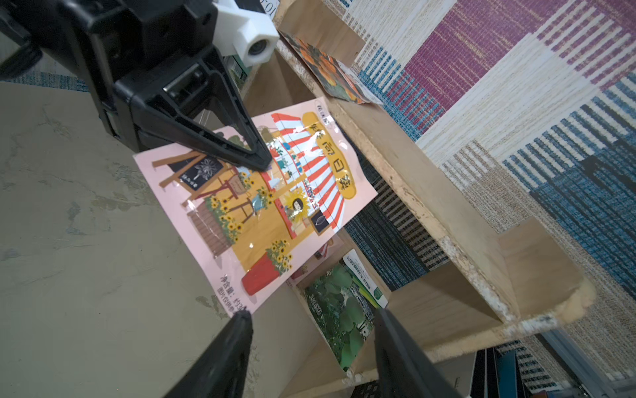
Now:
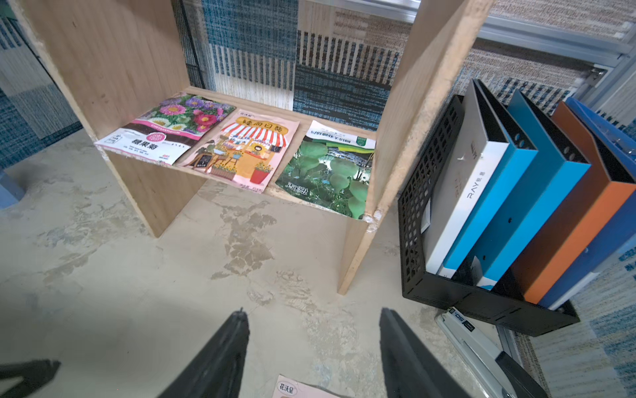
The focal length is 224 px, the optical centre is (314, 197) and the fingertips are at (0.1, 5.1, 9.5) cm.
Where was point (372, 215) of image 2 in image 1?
[354, 373]
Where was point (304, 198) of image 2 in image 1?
[315, 317]
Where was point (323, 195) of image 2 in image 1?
[329, 326]
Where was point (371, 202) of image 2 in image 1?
[359, 361]
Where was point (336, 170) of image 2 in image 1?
[348, 310]
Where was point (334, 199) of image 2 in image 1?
[335, 335]
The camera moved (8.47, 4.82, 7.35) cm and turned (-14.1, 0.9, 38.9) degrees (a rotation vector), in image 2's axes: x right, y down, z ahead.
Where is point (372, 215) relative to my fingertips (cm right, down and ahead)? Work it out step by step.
Same point in image 1: (354, 373)
Lens distortion: small, but non-square pixels can throw off triangulation
Estimated depth ≈ 27.7 cm
Right of the camera = (x − centre x) × depth ÷ focal length = (372 − 314) × 27.7 ÷ 224 = 7.2 cm
Down from the camera = (y − centre y) × depth ÷ focal length = (215 − 197) × 27.7 ÷ 224 = 2.2 cm
From the fingertips = (right, down, depth) − fingertips = (7.2, 2.2, 27.7) − (0.1, 5.1, 9.5) = (7.1, -2.9, 18.2) cm
Would the fingertips close on that exact spot? no
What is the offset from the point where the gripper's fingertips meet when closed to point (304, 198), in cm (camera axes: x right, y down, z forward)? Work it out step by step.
Same point in image 1: (315, 317)
Lens distortion: small, but non-square pixels can throw off triangulation
Estimated depth ≈ 27.9 cm
Right of the camera = (x − centre x) × depth ÷ focal length = (304 − 314) × 27.9 ÷ 224 = -1.2 cm
Down from the camera = (y − centre y) × depth ÷ focal length = (198 − 197) × 27.9 ÷ 224 = 0.1 cm
From the fingertips = (right, down, depth) − fingertips = (-1.2, 0.1, 27.9) − (0.1, 5.1, 9.5) = (-1.3, -5.0, 18.4) cm
Would the fingertips close on that exact spot? no
